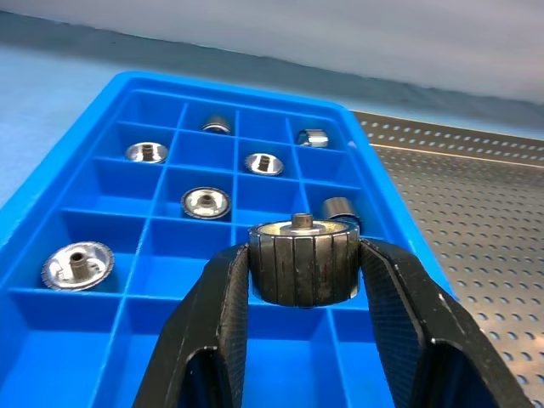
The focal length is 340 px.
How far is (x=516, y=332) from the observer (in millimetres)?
256

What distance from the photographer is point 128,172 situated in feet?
0.771

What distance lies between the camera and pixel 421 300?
68 millimetres

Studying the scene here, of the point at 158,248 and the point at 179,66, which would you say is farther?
the point at 179,66

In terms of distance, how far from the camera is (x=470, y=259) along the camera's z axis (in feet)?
1.018

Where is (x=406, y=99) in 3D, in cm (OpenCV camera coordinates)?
(24.1, -18.9, 57.0)

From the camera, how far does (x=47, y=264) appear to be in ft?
0.540

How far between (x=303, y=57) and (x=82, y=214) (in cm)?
50.3

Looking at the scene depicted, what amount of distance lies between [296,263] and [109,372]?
0.100 meters

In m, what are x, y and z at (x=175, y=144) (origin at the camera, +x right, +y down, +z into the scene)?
(-0.072, -0.049, 0.260)

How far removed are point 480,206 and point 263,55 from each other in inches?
16.34

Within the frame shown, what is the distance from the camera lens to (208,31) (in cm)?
54.7

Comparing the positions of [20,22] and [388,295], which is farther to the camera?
[20,22]

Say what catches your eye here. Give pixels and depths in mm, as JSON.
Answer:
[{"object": "metal roller", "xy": [298, 262], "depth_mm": 96}]

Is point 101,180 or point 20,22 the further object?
point 20,22

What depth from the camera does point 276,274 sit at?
0.099 m

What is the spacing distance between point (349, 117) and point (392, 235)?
0.144 metres

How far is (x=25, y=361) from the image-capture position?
15.6 cm
